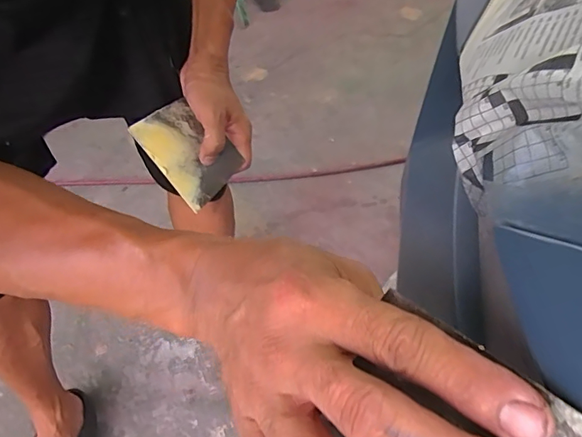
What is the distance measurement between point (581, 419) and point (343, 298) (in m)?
0.08

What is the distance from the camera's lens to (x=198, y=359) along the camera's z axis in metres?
0.92

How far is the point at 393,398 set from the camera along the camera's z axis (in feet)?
0.48

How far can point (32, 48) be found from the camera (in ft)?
1.57

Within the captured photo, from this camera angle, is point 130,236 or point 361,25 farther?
point 361,25

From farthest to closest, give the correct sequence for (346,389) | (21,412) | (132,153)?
(132,153) > (21,412) > (346,389)

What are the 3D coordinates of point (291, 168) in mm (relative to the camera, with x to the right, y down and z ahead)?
(-1, -149, 1375)

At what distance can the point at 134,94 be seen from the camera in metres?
0.53

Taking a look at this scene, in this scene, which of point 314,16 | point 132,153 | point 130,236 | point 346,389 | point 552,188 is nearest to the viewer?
point 346,389

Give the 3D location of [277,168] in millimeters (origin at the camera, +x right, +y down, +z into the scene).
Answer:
(-43, -150, 1372)

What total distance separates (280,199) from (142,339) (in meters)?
0.51

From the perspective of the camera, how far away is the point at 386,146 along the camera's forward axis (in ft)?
4.56

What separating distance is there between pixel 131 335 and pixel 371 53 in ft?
4.84

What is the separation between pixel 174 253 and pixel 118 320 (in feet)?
2.75

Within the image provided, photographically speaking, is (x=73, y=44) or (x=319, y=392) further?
(x=73, y=44)

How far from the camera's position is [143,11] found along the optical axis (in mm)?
518

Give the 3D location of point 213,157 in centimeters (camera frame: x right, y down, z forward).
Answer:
(-9.1, -7.1, 52.8)

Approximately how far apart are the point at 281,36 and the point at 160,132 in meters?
1.64

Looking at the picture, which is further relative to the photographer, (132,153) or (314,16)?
(314,16)

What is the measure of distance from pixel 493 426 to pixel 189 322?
14.8 cm

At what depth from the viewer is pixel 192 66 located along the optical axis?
0.51 m

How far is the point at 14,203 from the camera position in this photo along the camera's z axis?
25.4 cm

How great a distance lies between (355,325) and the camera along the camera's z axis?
17.2 cm
